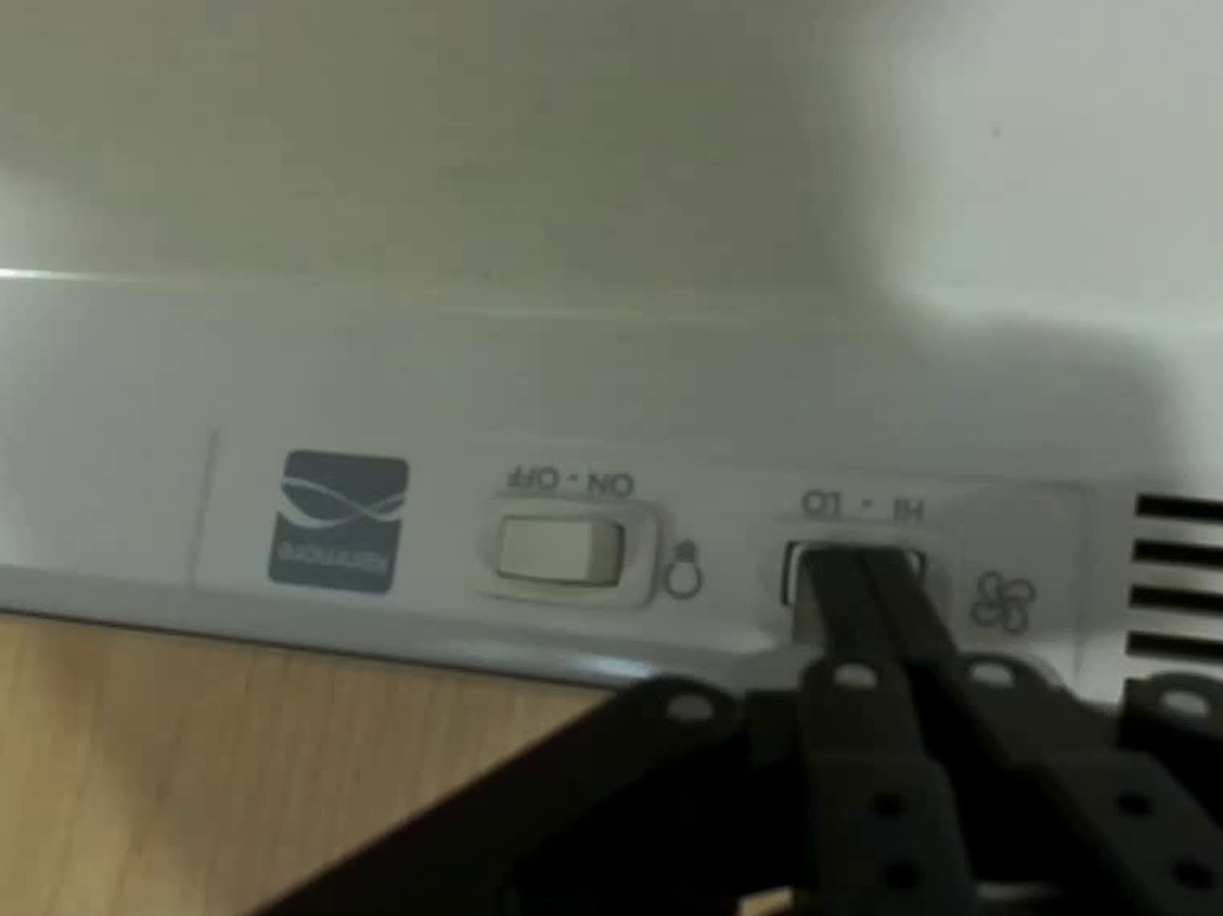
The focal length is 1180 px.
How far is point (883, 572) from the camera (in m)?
0.157
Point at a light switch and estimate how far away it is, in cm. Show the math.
Pixel: (560, 550)
Edge pixels: (499, 548), (623, 553)
Span in the image = sqrt((623 - 499)**2 + (553 - 548)**2) = 124 px
Physical span ~ 2.0 cm
Depth = focal length * physical span / span in the image = 1180 * 2.0 / 124 = 19.0 cm
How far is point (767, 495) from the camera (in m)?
0.182
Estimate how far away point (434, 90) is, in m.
0.162
